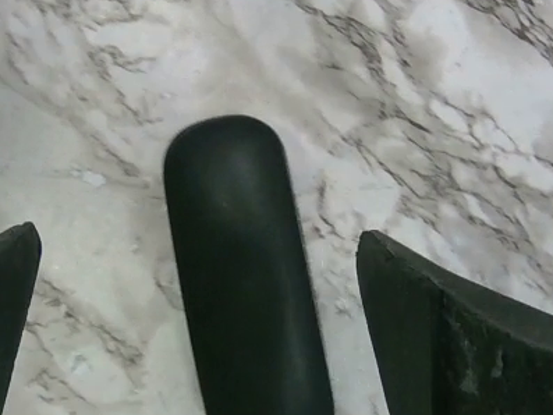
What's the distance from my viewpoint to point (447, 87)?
~286 millimetres
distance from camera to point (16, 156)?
~272 millimetres
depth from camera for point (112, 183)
~276 millimetres
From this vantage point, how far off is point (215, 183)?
~253 millimetres
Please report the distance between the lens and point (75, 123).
~274 millimetres
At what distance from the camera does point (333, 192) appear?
~283 millimetres
